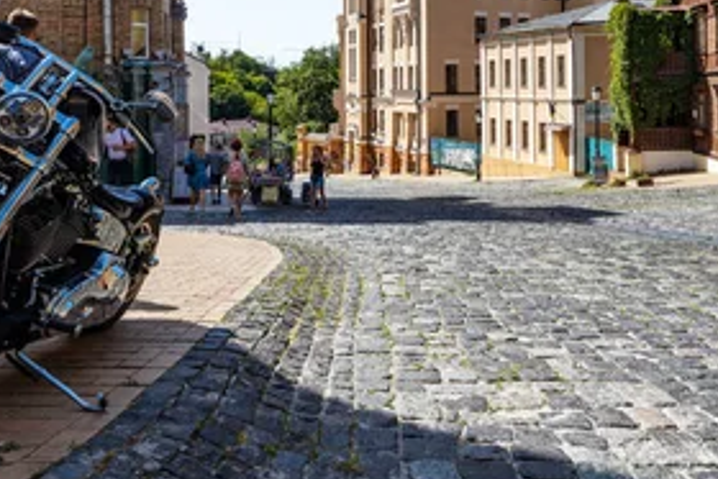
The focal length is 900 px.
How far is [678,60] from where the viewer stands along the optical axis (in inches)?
1367

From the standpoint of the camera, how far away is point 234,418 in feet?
14.6

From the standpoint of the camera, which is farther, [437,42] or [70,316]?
[437,42]

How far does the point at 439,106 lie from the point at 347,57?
16994 millimetres

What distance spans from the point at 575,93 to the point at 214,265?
3337cm

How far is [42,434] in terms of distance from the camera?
383 centimetres

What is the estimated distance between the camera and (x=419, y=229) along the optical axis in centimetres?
1500

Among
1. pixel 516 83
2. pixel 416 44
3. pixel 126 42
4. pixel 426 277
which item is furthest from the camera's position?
pixel 416 44

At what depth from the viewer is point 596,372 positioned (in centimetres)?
544

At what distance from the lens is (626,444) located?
4.20 meters

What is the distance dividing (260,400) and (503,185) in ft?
98.3

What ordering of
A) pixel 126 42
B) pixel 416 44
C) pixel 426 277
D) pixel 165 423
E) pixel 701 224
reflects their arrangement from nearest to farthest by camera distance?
pixel 165 423 → pixel 426 277 → pixel 701 224 → pixel 126 42 → pixel 416 44

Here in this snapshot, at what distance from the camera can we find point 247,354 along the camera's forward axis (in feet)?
18.0

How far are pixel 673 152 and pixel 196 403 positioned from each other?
32.8 m

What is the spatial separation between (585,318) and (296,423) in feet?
10.4

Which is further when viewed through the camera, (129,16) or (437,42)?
(437,42)

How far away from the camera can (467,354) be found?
5982mm

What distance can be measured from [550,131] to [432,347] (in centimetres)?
3851

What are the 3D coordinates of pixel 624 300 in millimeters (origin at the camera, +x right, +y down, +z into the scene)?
(2327, 538, 7756)

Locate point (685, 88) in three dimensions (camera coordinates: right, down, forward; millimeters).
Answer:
(13096, -6037, 34592)

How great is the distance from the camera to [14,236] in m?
4.22

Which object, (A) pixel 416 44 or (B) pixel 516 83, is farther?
(A) pixel 416 44

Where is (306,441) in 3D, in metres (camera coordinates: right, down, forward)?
(-0.23, 0.95, 4.43)
